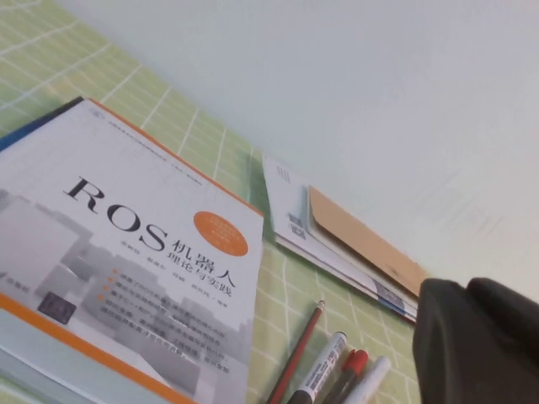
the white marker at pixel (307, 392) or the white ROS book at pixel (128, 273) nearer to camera white ROS book
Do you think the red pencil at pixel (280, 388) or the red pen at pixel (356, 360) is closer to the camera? red pencil
